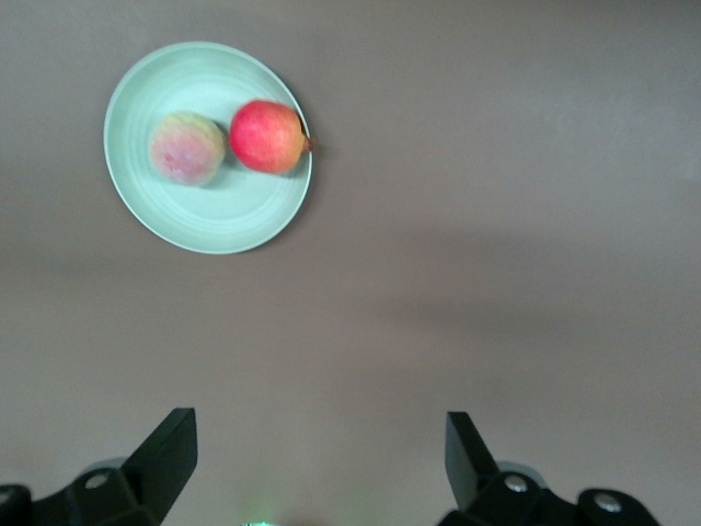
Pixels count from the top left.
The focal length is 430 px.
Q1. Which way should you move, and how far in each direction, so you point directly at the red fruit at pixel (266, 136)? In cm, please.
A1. left: 7.2 centimeters / up: 15.6 centimeters

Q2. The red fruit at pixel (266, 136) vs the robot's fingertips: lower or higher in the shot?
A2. higher

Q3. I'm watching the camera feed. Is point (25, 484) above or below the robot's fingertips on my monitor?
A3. below

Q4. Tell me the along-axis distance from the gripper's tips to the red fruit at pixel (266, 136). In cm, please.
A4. 27.5 centimeters

